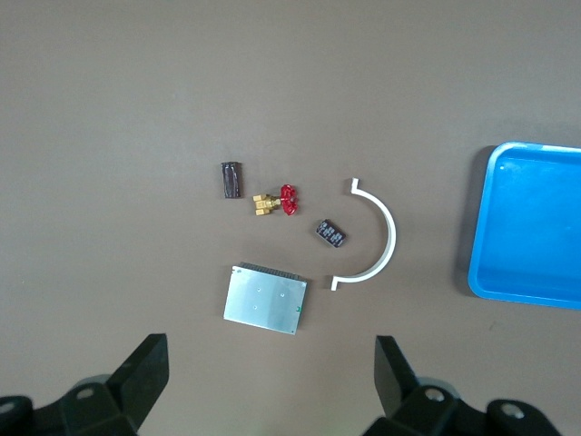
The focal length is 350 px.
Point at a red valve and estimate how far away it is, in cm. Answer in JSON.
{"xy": [289, 199], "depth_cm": 58.1}
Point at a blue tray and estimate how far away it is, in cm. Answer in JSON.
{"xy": [525, 261], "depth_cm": 61.1}
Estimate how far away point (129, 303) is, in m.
0.663
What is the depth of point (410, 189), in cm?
60.9
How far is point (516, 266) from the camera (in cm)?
61.3
